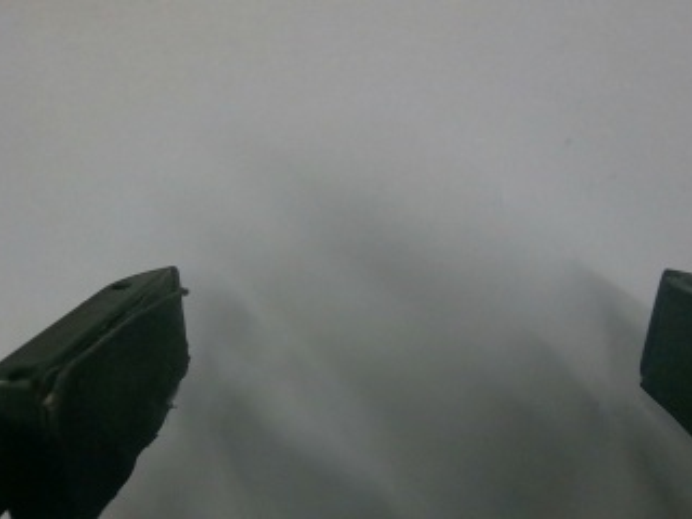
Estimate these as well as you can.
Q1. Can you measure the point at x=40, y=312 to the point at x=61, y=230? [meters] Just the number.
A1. 0.023

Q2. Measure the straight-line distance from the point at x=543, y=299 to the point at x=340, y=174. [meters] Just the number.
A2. 0.065

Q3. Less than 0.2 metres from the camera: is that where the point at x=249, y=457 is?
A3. Yes.

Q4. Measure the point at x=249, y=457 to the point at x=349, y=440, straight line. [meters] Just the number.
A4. 0.022

